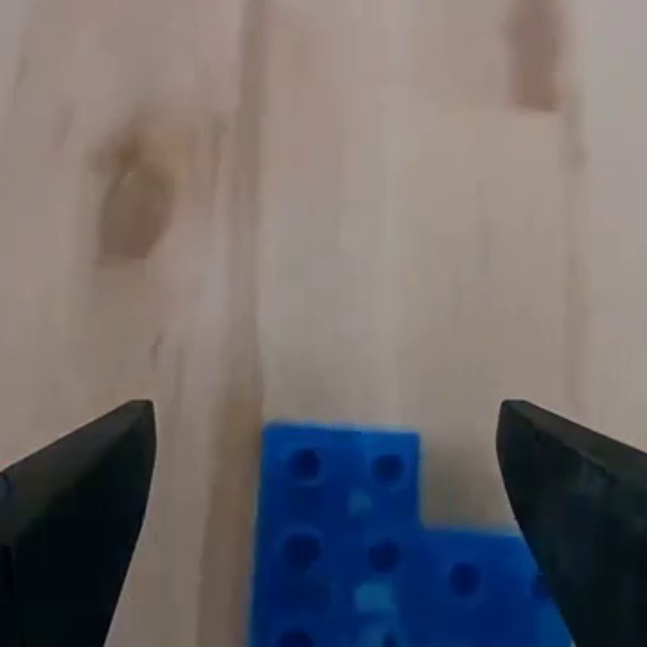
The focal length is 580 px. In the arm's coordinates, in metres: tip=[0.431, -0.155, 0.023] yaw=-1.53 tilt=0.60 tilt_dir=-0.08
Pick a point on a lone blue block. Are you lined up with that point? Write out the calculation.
Lone blue block: pixel (374, 541)
Where the gripper would land if lowered straight down: (322, 435)
Gap right in the picture ~ 0.009 m
Gap up in the picture ~ -0.021 m
Picture right, in the arm's axes = (cos(yaw), sin(yaw)) = (cos(-1.53), sin(-1.53)) = (0.041, -0.999)
Picture up, in the arm's axes = (-sin(yaw), cos(yaw)) = (0.999, 0.041)
Move = gap right * picture right + gap up * picture up = 0.009 * (0.041, -0.999) + (-0.021) * (0.999, 0.041) = (-0.021, -0.010) m
Goal = tip + move = (0.431, -0.155) + (-0.021, -0.010) = (0.410, -0.165) m
Length of the move = sqrt((-0.021)**2 + (-0.010)**2) = 0.023 m
Lined up (within 0.02 m)? 0.023 >= 0.02, so no
